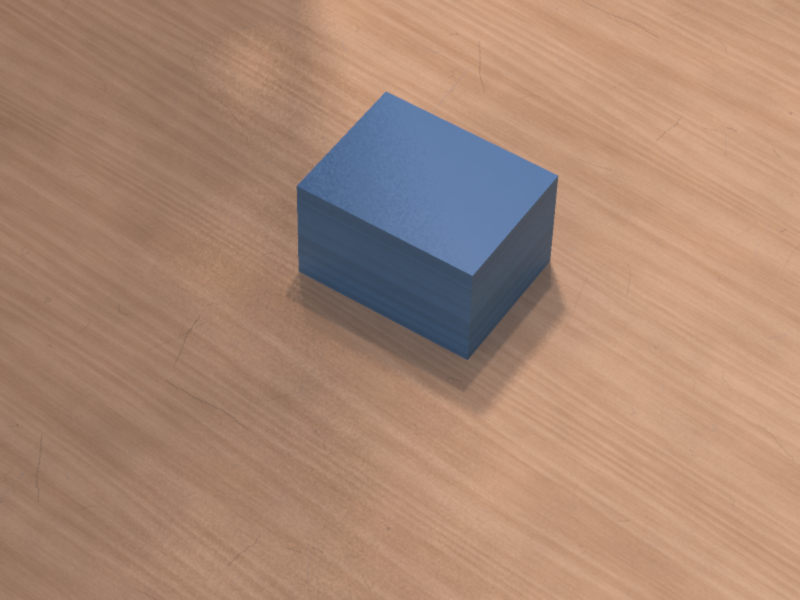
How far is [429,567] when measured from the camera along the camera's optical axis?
0.650m

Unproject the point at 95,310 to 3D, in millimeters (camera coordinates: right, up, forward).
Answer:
(-84, -3, 702)

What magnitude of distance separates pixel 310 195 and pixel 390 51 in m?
0.100

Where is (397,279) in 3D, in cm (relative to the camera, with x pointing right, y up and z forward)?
(-0.1, 0.6, 68.7)

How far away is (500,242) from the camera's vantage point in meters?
0.673

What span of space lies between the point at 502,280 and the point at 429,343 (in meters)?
0.028

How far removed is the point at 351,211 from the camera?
0.679m

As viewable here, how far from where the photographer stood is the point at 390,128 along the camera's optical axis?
0.699 m

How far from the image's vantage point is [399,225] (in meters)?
0.677

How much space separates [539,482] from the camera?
0.667 m

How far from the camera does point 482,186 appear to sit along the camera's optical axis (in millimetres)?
686

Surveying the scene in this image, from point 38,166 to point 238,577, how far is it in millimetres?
156

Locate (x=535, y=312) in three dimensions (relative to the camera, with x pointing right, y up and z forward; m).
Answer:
(0.038, -0.003, 0.704)

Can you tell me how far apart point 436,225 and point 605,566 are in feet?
0.334

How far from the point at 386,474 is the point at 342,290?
63mm

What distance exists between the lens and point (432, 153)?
694 millimetres

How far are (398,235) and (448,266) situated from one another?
16mm

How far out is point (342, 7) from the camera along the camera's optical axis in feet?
2.563
